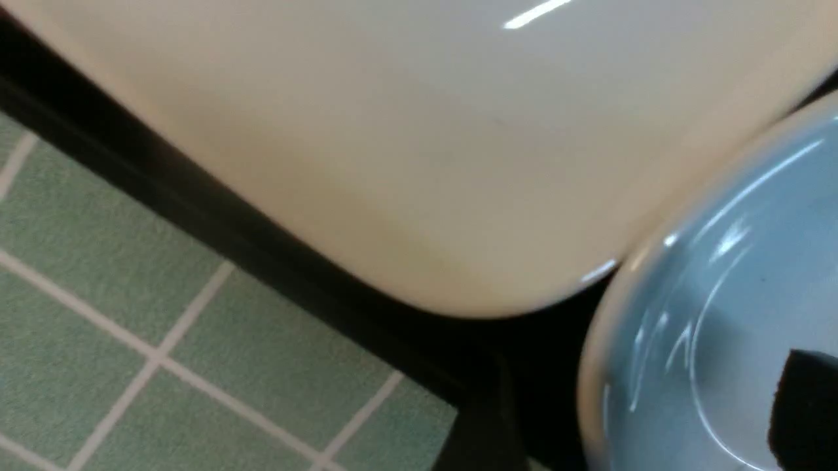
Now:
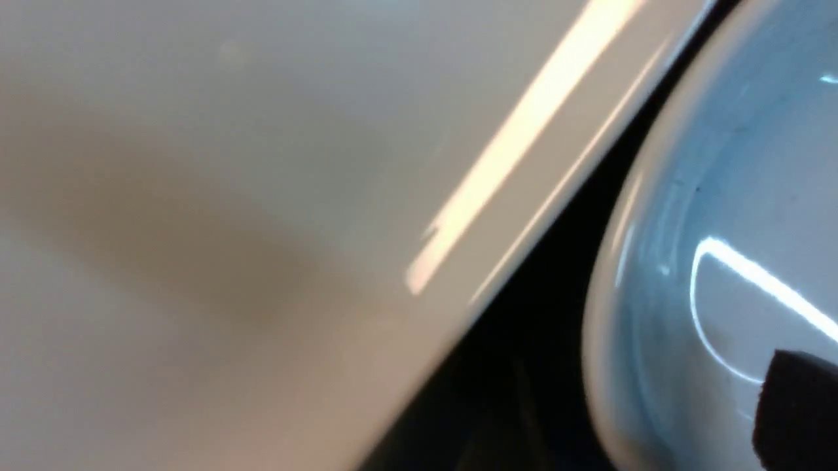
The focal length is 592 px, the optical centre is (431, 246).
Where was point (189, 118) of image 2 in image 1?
out of view
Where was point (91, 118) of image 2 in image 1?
out of view
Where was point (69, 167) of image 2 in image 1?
out of view
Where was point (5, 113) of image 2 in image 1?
out of view
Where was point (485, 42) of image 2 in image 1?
out of view
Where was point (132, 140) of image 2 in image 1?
out of view
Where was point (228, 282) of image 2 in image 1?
out of view
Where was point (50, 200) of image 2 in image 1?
out of view
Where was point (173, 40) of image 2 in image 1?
out of view
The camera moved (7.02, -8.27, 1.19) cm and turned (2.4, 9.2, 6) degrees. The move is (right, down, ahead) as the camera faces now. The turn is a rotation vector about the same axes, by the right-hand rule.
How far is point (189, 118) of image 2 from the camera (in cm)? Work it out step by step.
In image 1: out of view, so can't triangulate
Depth ~ 9.9 cm
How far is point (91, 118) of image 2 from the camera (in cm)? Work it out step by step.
In image 1: out of view, so can't triangulate
Depth ~ 9.5 cm
